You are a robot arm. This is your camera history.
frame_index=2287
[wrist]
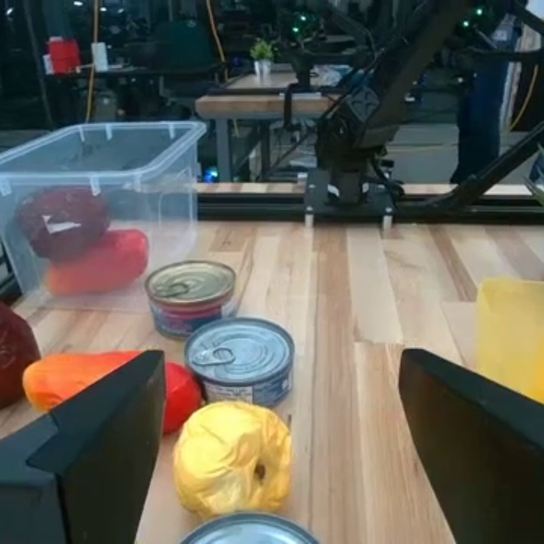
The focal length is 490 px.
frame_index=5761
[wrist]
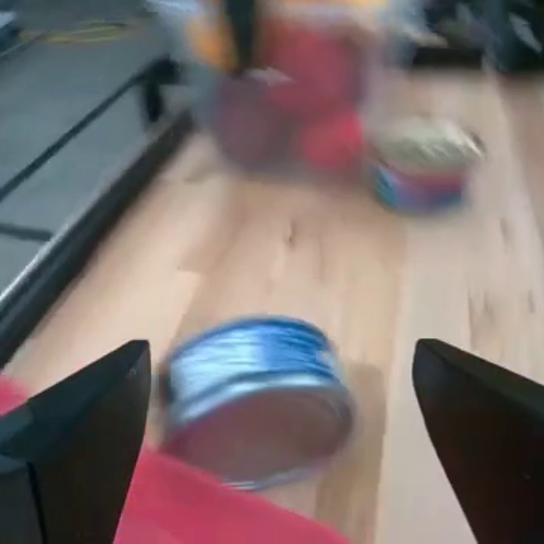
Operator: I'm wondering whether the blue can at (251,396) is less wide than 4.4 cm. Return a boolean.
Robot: false
